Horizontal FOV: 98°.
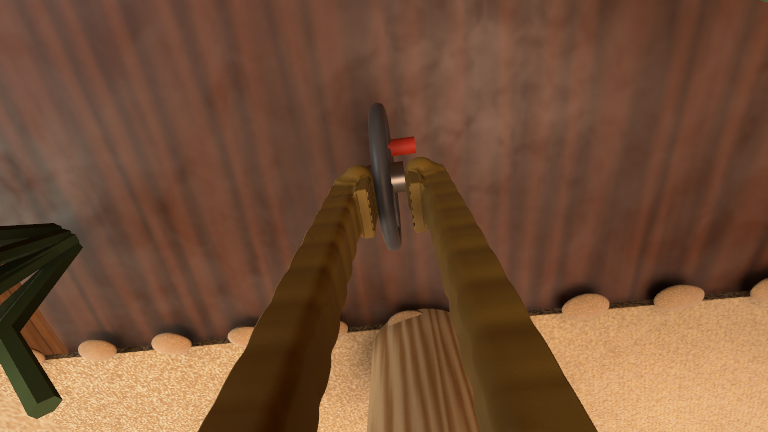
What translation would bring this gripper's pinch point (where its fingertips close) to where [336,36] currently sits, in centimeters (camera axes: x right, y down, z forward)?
(-5.2, -16.0, 9.6)

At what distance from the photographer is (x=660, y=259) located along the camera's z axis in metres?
0.419

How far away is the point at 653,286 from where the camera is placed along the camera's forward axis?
0.435 m

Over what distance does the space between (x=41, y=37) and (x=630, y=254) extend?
2.275ft

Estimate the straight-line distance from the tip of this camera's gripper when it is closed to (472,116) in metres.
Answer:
0.176

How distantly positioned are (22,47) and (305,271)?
44.4 centimetres

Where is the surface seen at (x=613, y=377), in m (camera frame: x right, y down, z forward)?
(0.331, 0.233, 0.483)

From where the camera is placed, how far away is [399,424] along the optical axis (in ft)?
1.021

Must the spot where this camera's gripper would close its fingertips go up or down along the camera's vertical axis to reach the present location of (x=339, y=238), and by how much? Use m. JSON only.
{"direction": "down", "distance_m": 0.027}

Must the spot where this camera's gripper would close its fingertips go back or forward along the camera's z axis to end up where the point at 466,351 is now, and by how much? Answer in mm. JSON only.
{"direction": "back", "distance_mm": 137}

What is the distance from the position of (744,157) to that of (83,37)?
0.704m

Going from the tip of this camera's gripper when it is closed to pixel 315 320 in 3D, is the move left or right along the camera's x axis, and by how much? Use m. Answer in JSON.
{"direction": "left", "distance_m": 0.026}

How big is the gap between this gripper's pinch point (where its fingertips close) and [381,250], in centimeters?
20.1

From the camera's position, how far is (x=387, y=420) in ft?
1.063

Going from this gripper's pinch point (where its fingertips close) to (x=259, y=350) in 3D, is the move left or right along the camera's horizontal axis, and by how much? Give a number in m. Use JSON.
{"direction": "left", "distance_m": 0.039}

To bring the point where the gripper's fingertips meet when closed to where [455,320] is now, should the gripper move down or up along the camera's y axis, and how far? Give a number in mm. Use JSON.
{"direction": "down", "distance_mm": 53}

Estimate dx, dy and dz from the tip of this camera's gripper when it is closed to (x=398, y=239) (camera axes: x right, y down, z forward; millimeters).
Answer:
(6, 34, 17)

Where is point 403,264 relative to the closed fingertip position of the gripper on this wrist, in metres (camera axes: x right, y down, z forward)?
(0.020, 0.079, 0.199)

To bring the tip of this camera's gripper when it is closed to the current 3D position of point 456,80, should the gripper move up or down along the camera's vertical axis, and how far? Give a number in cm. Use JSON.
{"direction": "up", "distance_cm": 12.2}

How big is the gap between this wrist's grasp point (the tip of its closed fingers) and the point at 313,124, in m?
0.175
